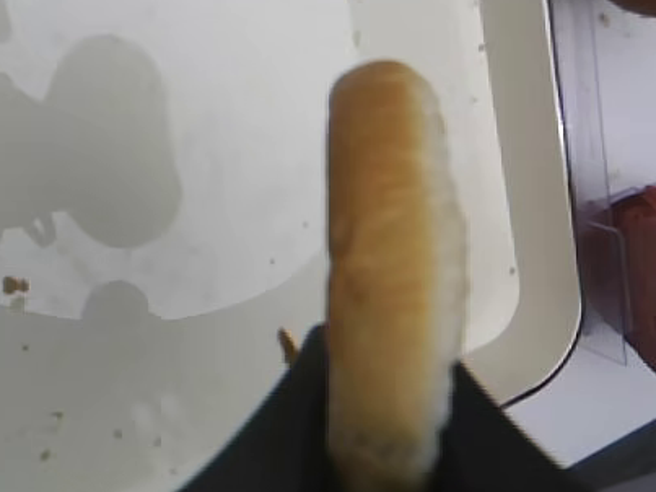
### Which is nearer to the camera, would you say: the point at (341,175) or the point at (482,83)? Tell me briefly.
Looks like the point at (341,175).

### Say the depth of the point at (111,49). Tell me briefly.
Roughly 21.5cm from the viewpoint.

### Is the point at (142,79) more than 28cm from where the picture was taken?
No

